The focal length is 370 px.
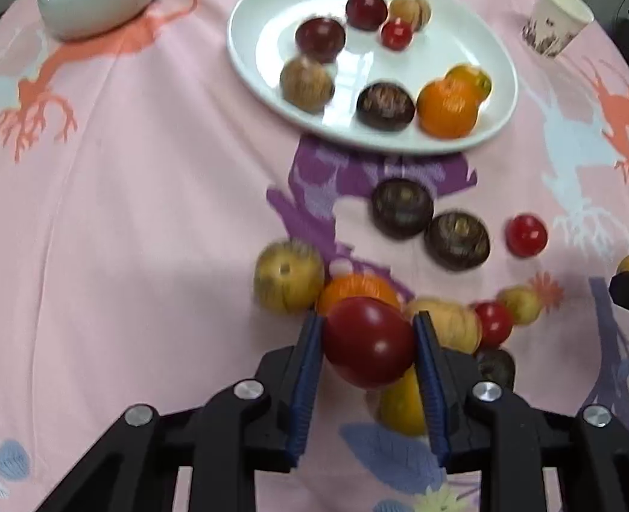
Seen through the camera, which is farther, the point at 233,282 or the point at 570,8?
the point at 570,8

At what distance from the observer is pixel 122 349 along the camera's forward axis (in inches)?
7.64

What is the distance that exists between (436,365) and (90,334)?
0.654 ft

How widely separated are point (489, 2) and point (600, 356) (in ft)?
1.407

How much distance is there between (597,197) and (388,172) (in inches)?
8.33

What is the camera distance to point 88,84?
0.250 meters

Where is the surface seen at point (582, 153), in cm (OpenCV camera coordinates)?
(26.2, -9.8, 28.4)

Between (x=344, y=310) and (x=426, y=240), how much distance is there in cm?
13.3

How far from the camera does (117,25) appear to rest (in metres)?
0.277

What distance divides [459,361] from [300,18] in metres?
0.325

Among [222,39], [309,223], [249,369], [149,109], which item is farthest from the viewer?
[222,39]

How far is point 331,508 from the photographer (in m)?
0.177

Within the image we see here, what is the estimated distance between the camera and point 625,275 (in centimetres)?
13.4

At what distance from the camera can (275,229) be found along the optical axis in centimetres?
22.5

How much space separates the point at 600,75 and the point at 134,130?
1.764ft

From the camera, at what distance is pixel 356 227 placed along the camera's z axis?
0.236 m

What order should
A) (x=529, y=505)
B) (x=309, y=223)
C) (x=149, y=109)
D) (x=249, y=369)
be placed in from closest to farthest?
1. (x=529, y=505)
2. (x=249, y=369)
3. (x=309, y=223)
4. (x=149, y=109)

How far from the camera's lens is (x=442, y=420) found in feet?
0.236

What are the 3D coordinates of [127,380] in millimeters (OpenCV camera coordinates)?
(-111, 73, 188)

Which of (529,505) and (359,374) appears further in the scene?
(359,374)

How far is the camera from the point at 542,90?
1.014 ft

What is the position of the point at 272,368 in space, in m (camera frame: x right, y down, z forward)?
(-0.011, 0.029, 0.094)

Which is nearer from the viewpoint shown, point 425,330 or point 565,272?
point 425,330
